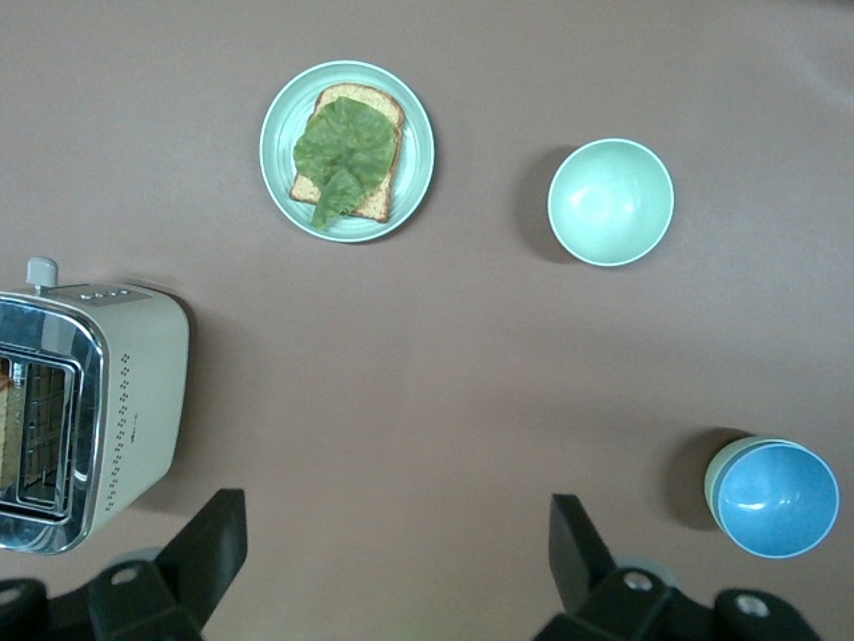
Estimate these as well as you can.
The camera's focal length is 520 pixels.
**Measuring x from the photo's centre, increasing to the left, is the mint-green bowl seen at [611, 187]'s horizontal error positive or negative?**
negative

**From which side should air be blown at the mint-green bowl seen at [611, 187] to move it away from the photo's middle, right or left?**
left

